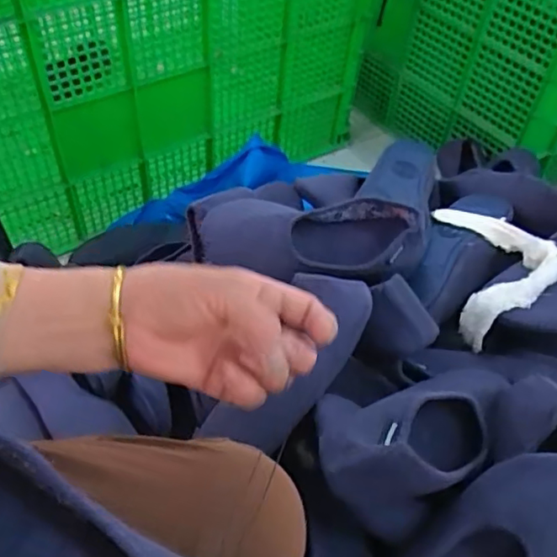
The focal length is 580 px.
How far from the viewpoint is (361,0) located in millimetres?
1133

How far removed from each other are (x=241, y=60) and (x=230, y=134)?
0.154 m

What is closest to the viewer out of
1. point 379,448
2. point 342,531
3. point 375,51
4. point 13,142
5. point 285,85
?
point 379,448

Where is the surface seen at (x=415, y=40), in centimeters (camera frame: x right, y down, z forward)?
(28.6, -50.0, 125.5)

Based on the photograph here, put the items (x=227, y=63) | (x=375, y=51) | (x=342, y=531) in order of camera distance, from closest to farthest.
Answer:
(x=342, y=531), (x=227, y=63), (x=375, y=51)

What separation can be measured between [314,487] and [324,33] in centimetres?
90.5

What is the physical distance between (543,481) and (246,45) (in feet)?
2.706

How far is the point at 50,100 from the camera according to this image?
885mm

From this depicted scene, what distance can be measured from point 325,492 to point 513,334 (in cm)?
32.0

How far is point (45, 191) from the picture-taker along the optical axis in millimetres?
994

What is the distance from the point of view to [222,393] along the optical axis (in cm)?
34.5

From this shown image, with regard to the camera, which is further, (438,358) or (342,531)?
(438,358)

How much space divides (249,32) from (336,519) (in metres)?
0.796

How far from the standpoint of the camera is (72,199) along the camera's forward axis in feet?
3.407

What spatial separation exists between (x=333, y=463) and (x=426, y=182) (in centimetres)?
42.5

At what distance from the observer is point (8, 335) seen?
0.315 metres

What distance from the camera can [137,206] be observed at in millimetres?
1157

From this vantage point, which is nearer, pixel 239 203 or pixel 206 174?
pixel 239 203

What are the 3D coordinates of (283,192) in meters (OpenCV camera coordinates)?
(0.005, -0.113, 0.771)

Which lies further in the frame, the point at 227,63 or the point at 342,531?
the point at 227,63

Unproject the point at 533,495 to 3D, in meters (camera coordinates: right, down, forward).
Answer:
(0.204, 0.174, 0.484)

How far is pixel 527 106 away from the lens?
111.4 cm

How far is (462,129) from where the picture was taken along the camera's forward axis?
48.37 inches
